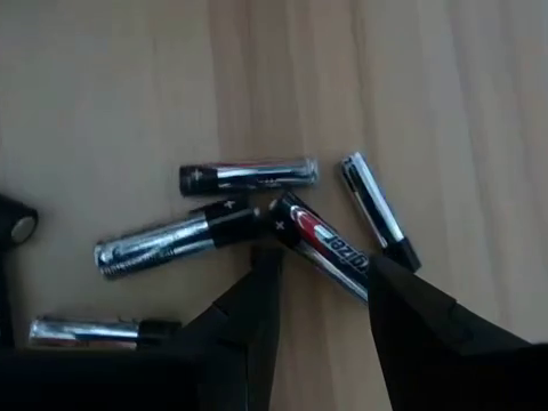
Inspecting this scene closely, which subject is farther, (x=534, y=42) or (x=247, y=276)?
(x=534, y=42)

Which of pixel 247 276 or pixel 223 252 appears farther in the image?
pixel 223 252

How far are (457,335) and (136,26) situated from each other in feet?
0.414

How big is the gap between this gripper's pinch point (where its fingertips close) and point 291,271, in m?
0.016

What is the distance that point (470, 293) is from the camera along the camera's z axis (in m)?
0.127

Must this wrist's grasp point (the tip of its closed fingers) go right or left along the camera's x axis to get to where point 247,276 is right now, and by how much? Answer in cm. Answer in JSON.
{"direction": "left", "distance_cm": 1.9}

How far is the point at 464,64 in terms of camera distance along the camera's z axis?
0.129 metres

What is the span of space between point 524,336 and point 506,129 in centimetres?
7.3

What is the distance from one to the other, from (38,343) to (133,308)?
0.093 feet

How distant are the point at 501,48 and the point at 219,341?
0.138 metres

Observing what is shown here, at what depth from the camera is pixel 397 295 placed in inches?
3.03

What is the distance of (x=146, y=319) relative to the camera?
119 millimetres

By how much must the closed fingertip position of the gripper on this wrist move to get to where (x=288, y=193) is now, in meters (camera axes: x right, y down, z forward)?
(-0.008, -0.023, 0.009)

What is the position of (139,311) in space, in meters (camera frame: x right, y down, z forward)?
(-0.043, 0.034, 0.120)

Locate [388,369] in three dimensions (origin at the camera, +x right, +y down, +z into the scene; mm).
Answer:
(26, 37, 84)

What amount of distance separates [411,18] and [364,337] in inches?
4.37

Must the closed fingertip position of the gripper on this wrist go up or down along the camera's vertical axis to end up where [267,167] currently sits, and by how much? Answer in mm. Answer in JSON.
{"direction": "up", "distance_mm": 31}

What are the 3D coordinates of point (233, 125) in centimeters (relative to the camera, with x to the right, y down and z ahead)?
(-1.3, -2.7, 12.3)

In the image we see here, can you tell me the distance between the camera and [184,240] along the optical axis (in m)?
0.112

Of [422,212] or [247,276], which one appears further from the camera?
[422,212]

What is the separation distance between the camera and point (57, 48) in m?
0.120

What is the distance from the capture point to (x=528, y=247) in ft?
0.421

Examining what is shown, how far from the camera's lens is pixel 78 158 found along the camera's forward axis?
120mm

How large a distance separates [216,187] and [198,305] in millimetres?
39

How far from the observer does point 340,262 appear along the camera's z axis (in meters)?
0.114
